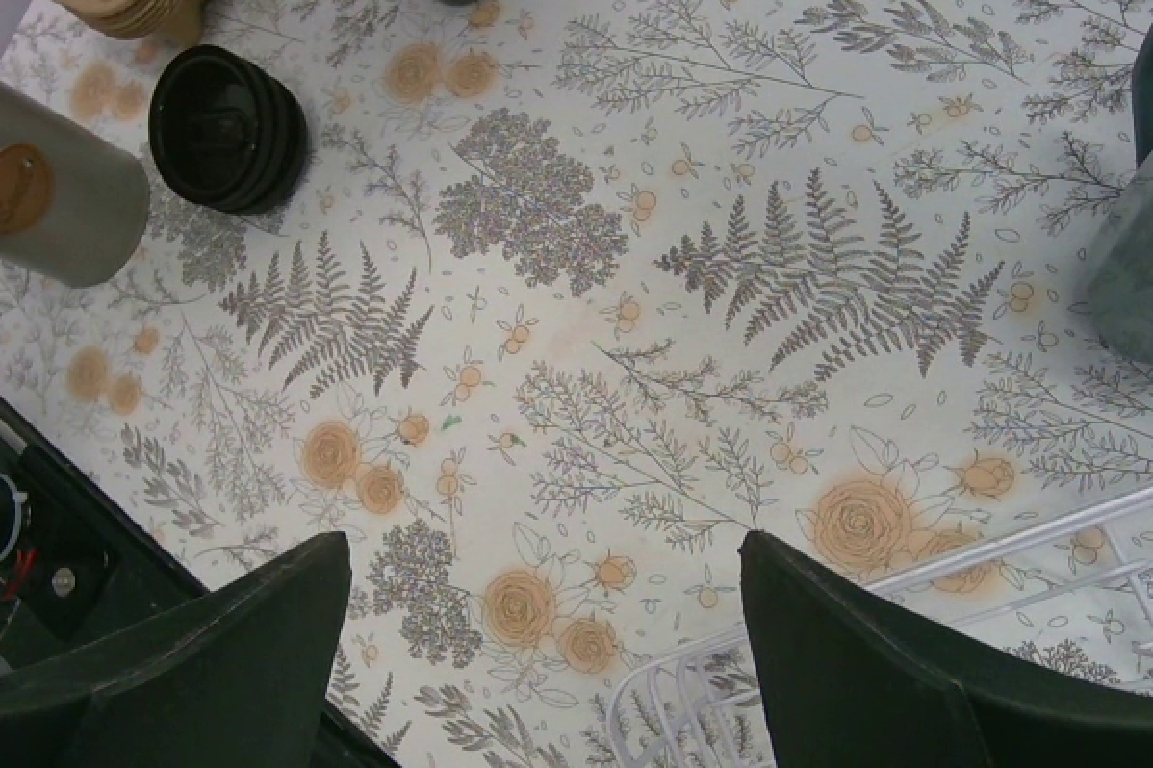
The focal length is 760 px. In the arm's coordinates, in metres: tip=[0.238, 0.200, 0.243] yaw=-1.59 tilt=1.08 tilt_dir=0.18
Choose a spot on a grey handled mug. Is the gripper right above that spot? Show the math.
Grey handled mug: pixel (1128, 247)
Spot straight below the gripper: (714, 571)
Gap right in the image ≈ 0.155 m
Gap up in the image ≈ 0.107 m
Image right, in the arm's axes = (cos(yaw), sin(yaw)) = (cos(-1.59), sin(-1.59)) = (-0.019, -1.000)
Image up, in the arm's axes = (-sin(yaw), cos(yaw)) = (1.000, -0.019)
Move = gap right × image right + gap up × image up = 0.155 × (-0.019, -1.000) + 0.107 × (1.000, -0.019) = (0.104, -0.157) m
New position = tip + move = (0.238, 0.200) + (0.104, -0.157) = (0.342, 0.043) m
Length of the move = √(0.104² + (-0.157)²) = 0.188 m
Lined up (within 0.02 m)? 0.188 ≥ 0.02, so no
